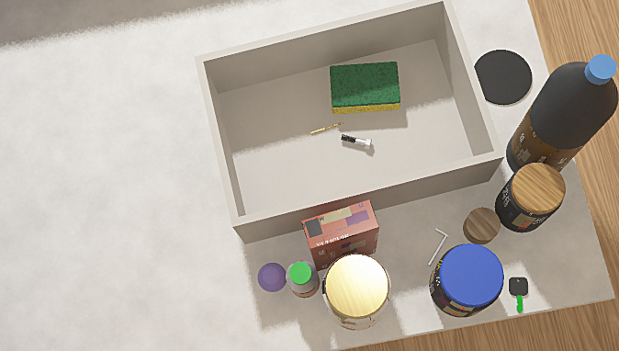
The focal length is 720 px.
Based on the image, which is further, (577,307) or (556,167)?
(577,307)

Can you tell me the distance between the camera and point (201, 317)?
41.48 inches

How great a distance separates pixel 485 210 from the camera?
1.04 m

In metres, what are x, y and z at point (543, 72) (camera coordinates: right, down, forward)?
(0.368, -0.162, 1.132)

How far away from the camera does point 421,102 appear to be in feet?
3.70

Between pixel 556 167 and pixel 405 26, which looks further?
pixel 405 26

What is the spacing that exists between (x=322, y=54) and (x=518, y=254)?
42.0 centimetres

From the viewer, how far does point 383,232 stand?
1.07 meters

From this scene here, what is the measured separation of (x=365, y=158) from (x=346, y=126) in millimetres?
61

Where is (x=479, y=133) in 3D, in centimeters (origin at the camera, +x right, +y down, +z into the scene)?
(24.3, -6.0, 102.6)

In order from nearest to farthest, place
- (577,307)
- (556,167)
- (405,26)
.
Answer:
(556,167) → (405,26) → (577,307)

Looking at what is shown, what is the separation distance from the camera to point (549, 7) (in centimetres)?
205.8

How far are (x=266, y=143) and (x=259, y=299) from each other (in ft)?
0.79

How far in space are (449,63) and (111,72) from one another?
541 mm

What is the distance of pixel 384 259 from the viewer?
3.484 ft

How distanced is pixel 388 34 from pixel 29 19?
60.1 centimetres

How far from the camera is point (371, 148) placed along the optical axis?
3.641 ft

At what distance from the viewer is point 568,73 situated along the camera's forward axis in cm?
84.8

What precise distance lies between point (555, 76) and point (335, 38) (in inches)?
13.34

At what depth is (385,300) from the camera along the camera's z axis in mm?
895

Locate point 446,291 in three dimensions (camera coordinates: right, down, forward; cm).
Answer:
(17.8, 15.1, 93.0)

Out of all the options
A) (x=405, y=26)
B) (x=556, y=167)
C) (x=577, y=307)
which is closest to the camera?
(x=556, y=167)
